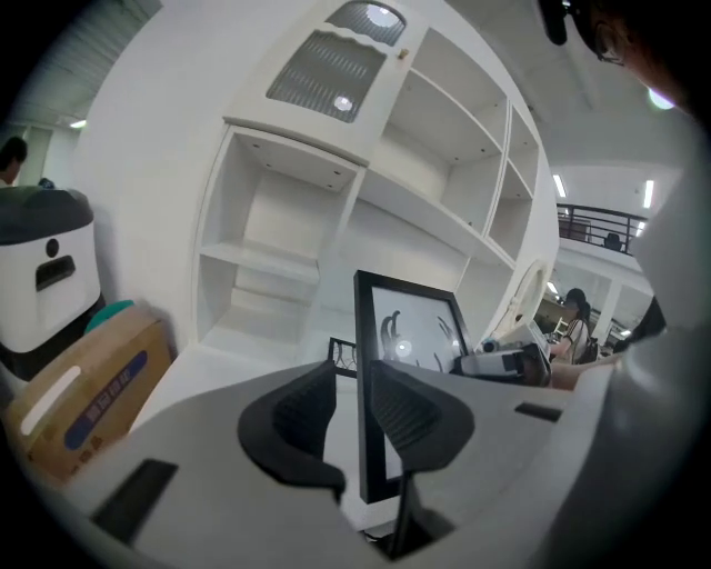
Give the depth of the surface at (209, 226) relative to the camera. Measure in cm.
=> approximately 27.0 cm
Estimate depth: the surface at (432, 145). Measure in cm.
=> approximately 50.9 cm
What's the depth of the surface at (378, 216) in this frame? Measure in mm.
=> approximately 590 mm
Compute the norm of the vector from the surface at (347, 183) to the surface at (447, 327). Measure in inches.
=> approximately 14.8 in
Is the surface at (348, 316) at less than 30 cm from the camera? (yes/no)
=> no
